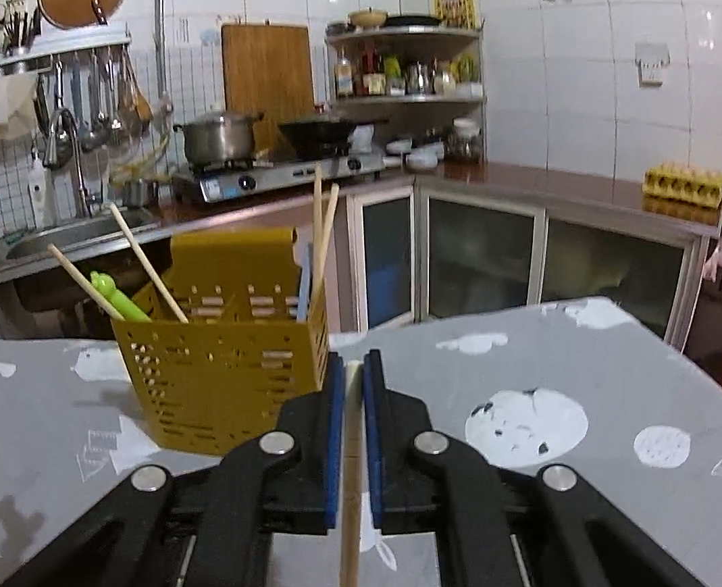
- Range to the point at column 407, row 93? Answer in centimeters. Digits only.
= 172.6
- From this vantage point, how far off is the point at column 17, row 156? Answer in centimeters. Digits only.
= 105.9
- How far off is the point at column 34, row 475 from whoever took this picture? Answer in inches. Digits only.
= 10.0
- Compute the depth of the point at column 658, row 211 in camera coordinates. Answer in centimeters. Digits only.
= 94.1
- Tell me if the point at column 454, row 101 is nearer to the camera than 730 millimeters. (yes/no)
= No
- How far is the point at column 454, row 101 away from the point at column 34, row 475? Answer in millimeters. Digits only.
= 1970
